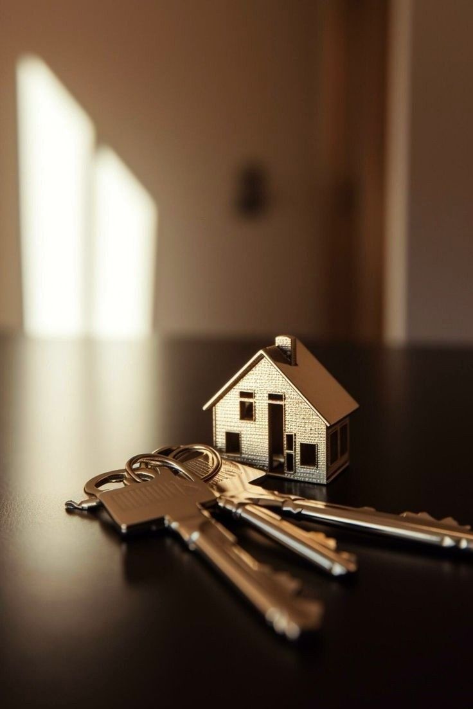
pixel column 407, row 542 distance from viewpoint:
0.209 meters.
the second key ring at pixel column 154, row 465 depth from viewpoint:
0.243 meters.
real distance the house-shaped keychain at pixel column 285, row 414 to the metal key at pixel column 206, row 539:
0.053 meters.
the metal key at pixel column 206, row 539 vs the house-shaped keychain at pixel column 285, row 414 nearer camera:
The metal key.
